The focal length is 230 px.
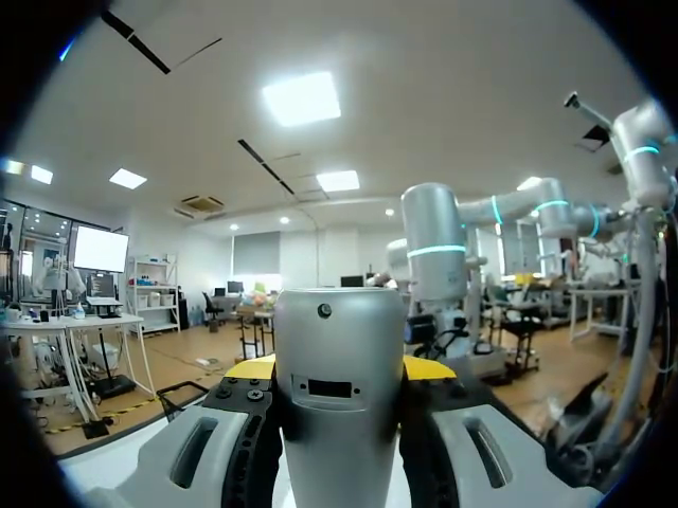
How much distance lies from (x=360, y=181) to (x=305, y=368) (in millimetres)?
3653

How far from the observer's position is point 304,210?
4411 mm

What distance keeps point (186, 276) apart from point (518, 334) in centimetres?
624.2

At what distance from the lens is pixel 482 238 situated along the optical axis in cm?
419.6

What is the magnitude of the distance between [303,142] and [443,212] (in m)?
2.46

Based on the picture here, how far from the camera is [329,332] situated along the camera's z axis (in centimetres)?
7.0

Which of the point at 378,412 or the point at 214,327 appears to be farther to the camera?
the point at 214,327

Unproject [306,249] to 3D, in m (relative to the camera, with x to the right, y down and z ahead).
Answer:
(-0.903, -0.302, 5.344)

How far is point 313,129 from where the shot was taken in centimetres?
208.7

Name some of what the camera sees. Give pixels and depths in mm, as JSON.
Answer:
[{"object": "probe", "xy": [341, 393], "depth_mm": 68}]

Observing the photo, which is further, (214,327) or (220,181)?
(214,327)

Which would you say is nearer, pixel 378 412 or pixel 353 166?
pixel 378 412

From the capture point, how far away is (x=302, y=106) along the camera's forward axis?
5.357 ft

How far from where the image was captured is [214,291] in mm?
5283

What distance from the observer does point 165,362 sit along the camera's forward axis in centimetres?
200.5

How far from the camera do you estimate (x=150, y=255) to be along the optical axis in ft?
11.27

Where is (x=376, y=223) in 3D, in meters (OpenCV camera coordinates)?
(0.773, -0.910, 5.289)

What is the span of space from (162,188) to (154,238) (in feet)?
5.11
